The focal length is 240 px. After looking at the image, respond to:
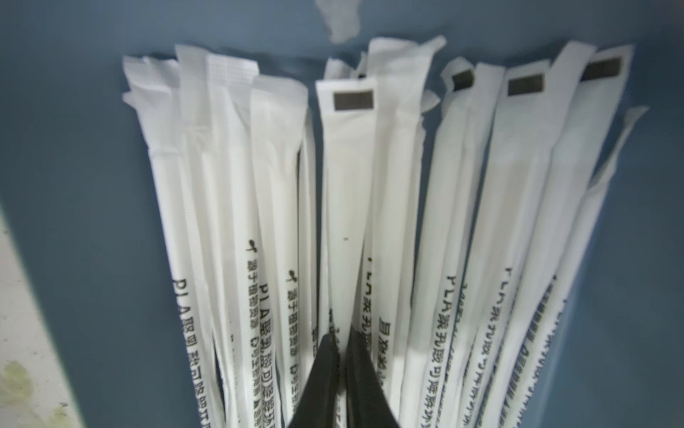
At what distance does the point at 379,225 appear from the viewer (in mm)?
83

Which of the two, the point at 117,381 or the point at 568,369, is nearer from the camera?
the point at 117,381

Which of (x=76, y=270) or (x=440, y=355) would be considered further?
(x=440, y=355)

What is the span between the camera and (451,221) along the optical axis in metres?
0.086

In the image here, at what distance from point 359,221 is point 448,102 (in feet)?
0.149

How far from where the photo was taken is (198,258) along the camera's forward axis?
8.7cm

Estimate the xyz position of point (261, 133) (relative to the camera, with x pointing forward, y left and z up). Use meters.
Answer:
(0.075, 0.024, 0.023)

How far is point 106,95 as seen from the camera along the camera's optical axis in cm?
7.2

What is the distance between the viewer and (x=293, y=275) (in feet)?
0.289

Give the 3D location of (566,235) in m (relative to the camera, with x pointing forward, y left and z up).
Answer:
(0.085, -0.082, -0.008)

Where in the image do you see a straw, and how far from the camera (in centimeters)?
(346, 186), 7.9 centimeters

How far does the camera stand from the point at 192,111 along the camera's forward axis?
74 millimetres

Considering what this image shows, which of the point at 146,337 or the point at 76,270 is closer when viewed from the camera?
the point at 76,270

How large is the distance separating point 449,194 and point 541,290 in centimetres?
5.3

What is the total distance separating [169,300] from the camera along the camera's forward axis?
99 mm

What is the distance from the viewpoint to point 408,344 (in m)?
0.099

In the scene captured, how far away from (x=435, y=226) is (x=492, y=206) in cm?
2.1

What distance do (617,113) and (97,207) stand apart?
163 millimetres
